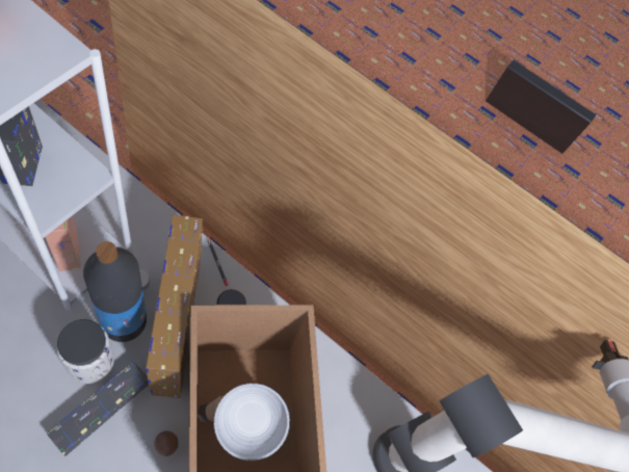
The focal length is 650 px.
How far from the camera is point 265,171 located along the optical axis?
170.6cm

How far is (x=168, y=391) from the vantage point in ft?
3.771

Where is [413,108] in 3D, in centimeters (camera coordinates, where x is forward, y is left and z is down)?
(264.3, -39.6, -51.1)

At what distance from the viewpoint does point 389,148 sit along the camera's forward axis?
1.325 meters

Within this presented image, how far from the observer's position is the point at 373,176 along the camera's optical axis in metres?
1.423

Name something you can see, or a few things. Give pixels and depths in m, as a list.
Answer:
- ball (165,443): 1.112 m
- bottle (115,291): 1.012 m
- box (175,308): 1.075 m

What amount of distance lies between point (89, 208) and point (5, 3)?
584 mm

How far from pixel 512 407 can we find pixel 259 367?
488mm

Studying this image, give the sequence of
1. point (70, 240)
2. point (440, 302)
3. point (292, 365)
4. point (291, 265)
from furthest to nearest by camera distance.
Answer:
point (291, 265) → point (440, 302) → point (292, 365) → point (70, 240)

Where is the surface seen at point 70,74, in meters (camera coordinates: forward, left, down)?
(0.778, 0.296, -0.196)

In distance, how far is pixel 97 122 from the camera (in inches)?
92.81

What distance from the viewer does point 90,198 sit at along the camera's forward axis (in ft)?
3.347

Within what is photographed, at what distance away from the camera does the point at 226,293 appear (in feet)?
3.793

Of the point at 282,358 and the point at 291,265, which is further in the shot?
the point at 291,265

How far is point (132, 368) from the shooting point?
1.165 m

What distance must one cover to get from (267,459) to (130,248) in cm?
47.4

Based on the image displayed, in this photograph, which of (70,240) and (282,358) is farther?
(282,358)

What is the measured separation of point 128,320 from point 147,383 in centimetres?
12.8
